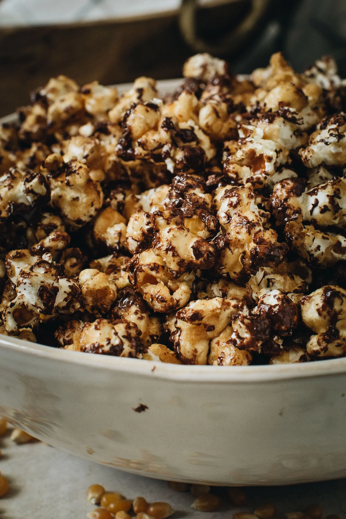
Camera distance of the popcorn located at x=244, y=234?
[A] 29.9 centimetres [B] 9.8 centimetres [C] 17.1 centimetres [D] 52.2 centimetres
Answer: [A] 29.9 centimetres
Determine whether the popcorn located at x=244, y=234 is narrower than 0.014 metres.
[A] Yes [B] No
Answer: [B] No
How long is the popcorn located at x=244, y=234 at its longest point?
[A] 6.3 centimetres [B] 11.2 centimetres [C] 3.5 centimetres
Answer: [C] 3.5 centimetres
